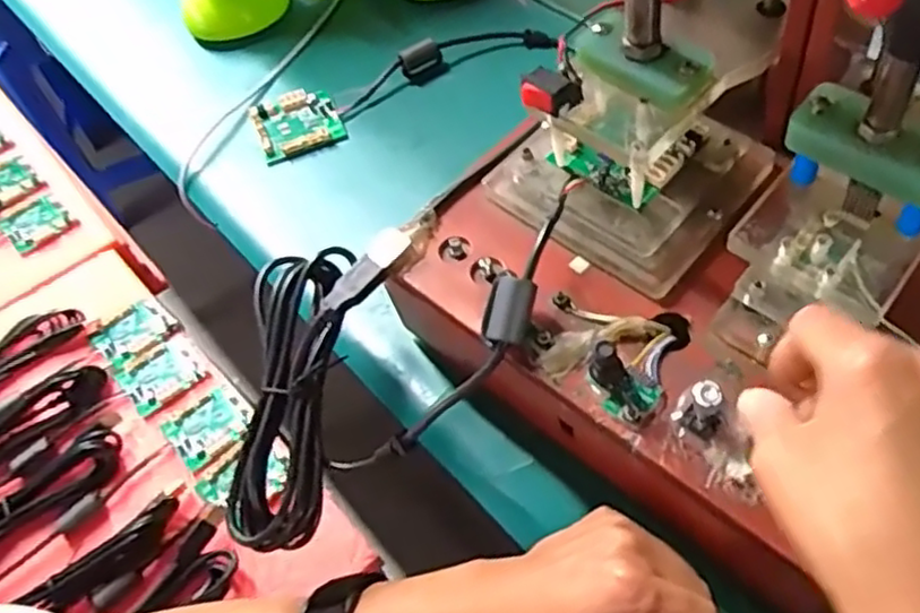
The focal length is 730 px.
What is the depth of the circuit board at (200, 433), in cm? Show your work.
Endpoints: (176, 452), (247, 403)
True size ≈ 6.9 cm
Apparent size = sqrt((247 - 176)^2 + (452 - 403)^2) = 86 px
Depth = focal length * true size / apparent size = 730 * 6.9 / 86 = 58.6 cm
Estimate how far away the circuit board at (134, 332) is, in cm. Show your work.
Endpoints: (102, 357), (167, 311)
True size ≈ 7.1 cm
Apparent size = sqrt((167 - 102)^2 + (357 - 311)^2) = 80 px
Depth = focal length * true size / apparent size = 730 * 7.1 / 80 = 64.8 cm
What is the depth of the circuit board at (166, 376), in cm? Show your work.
Endpoints: (124, 394), (195, 349)
True size ≈ 7.1 cm
Apparent size = sqrt((195 - 124)^2 + (394 - 349)^2) = 84 px
Depth = focal length * true size / apparent size = 730 * 7.1 / 84 = 61.7 cm
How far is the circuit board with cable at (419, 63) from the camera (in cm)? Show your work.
Endpoints: (259, 140), (540, 32)
True size ≈ 22.8 cm
Apparent size = sqrt((540 - 259)^2 + (140 - 32)^2) = 301 px
Depth = focal length * true size / apparent size = 730 * 22.8 / 301 = 55.3 cm
